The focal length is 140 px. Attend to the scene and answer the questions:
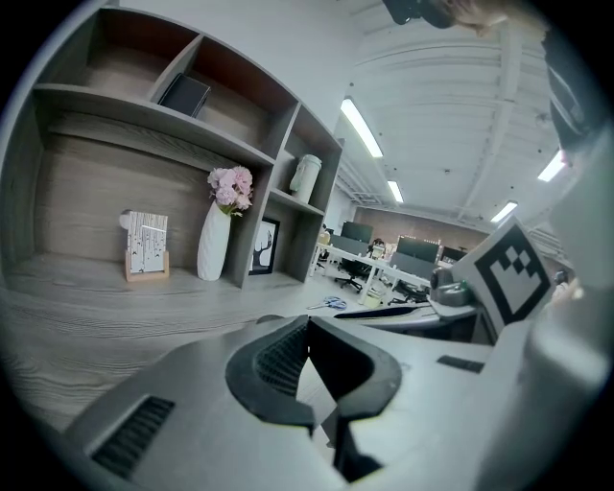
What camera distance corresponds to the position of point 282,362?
0.071 metres

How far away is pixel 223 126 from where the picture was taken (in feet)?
1.001

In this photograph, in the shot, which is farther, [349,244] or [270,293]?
[349,244]

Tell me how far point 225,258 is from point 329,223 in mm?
4571

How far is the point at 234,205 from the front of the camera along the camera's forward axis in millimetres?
317

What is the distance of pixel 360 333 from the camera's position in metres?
0.074

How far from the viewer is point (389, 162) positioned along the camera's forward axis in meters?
2.627

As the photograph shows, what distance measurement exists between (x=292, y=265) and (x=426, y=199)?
4.715 m

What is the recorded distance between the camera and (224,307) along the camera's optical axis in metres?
0.259

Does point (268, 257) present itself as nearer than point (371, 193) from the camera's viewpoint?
Yes

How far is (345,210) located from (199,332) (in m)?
5.351

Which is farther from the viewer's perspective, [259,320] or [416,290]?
[416,290]

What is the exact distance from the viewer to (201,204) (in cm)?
34.1

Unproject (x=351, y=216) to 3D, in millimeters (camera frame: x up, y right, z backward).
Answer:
(1086, 1729, -5227)

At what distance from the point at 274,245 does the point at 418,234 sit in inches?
192.77

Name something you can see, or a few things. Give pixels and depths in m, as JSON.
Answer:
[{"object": "scissors", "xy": [334, 303], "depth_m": 0.416}]

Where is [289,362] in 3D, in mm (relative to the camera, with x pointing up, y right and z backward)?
(-75, -10, -77)

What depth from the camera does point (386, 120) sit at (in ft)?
5.318
